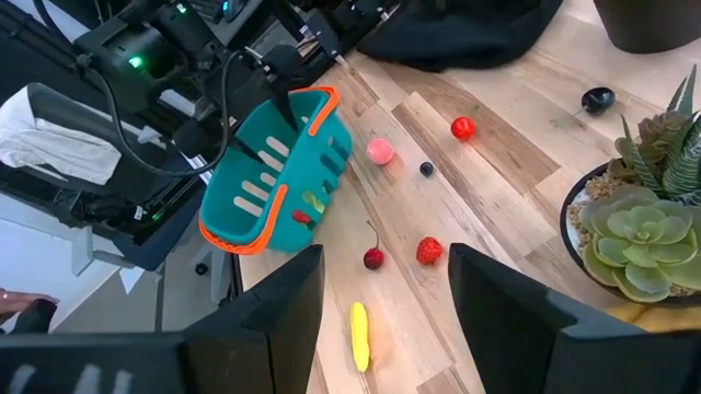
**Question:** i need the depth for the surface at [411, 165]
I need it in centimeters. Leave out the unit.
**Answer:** 43.2

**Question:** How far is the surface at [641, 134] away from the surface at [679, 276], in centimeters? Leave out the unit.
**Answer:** 8.4

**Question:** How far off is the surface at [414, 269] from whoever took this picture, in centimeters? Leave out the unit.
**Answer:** 36.2

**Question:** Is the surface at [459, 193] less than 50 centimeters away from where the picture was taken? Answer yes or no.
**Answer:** yes

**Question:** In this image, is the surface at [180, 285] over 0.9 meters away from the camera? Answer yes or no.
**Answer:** yes

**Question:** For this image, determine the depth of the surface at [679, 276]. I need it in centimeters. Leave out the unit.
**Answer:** 18.7

